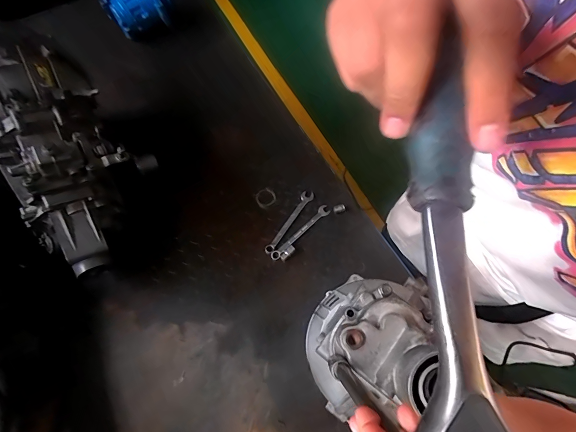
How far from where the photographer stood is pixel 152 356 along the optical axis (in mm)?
688

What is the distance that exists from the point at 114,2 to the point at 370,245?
101.2cm

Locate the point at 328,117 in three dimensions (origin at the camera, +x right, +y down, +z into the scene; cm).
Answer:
(8.6, -20.9, 70.2)

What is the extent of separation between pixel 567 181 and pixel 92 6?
1.226 metres

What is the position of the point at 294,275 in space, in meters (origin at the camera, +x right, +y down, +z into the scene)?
(0.017, 0.138, 0.763)

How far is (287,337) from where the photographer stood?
0.716 meters

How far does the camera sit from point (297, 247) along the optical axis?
784 mm

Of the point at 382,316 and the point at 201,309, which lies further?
the point at 201,309

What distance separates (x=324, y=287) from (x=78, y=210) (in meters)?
0.547

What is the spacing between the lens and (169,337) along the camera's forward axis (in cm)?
70.3

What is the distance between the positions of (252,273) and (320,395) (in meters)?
0.293

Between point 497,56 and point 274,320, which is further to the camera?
point 274,320

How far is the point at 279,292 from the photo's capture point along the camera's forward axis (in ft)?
2.465

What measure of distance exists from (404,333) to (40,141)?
788mm

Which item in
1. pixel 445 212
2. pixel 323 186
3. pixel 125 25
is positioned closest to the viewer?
pixel 445 212

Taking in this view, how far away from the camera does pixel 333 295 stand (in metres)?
0.629

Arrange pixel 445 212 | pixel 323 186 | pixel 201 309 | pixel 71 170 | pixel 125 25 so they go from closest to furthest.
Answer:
1. pixel 445 212
2. pixel 71 170
3. pixel 201 309
4. pixel 323 186
5. pixel 125 25

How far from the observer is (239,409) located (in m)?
0.648

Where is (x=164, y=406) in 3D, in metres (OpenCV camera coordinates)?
(-0.244, 0.381, 0.652)

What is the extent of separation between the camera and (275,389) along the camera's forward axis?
66.6cm

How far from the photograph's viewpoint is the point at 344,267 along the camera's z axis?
2.517 ft

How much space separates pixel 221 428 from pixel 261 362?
0.140 m

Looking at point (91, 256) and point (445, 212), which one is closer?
point (445, 212)
